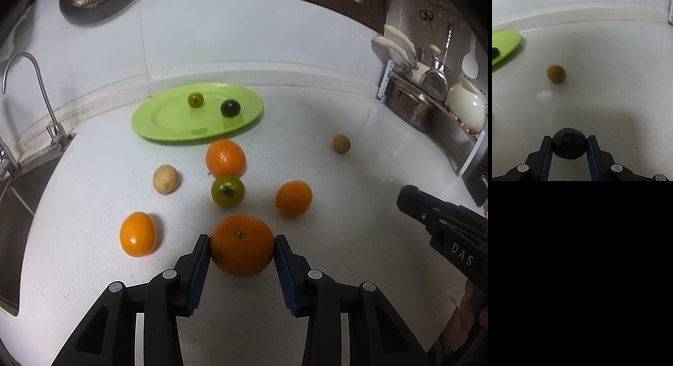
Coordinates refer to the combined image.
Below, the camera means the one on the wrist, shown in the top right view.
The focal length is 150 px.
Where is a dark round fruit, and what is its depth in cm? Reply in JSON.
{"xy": [569, 146], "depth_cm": 10.4}
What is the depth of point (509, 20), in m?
0.380
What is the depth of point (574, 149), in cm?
10.5
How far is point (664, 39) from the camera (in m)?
0.318
